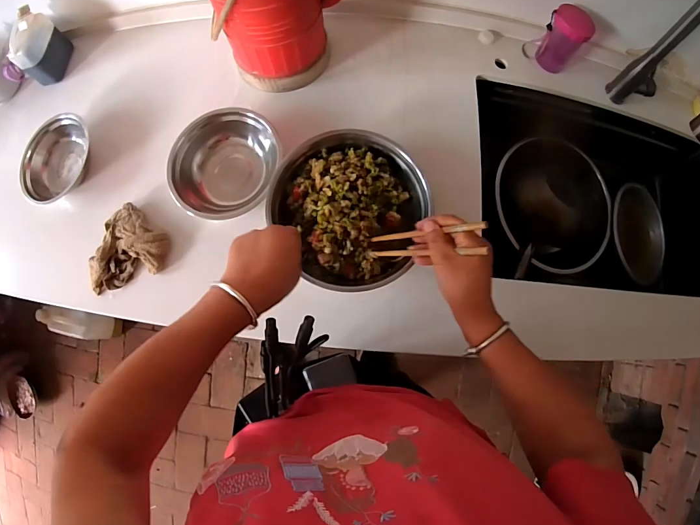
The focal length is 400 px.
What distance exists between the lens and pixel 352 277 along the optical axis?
544 millimetres

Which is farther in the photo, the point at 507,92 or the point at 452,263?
the point at 507,92

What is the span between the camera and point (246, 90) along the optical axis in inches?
23.91

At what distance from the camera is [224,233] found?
1.824 ft

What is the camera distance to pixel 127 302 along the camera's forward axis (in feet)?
2.12

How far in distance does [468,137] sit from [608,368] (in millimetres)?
1164

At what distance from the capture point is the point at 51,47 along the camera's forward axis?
551mm

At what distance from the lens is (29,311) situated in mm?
1252

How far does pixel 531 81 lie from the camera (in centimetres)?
63.8

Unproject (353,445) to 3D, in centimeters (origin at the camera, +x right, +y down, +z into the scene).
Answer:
(0.5, 15.2, 31.0)

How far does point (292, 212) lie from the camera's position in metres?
0.56

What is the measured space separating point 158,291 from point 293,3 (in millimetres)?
474

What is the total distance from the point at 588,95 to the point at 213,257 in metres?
0.75

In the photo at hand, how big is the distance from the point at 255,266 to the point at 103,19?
2.247ft

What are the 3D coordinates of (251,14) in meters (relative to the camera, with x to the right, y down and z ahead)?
(-0.120, -0.325, 0.440)

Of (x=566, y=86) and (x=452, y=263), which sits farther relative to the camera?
(x=566, y=86)

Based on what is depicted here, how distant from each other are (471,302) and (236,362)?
106.0cm

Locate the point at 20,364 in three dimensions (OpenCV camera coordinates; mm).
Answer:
(-1348, 430, 1207)

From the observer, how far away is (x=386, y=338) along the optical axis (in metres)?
0.57

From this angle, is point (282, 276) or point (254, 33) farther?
point (254, 33)

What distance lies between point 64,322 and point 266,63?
103.2 cm

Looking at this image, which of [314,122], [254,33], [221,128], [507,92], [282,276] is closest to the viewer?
[282,276]

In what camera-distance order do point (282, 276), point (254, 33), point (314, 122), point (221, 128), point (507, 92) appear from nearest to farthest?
point (282, 276) < point (254, 33) < point (221, 128) < point (314, 122) < point (507, 92)
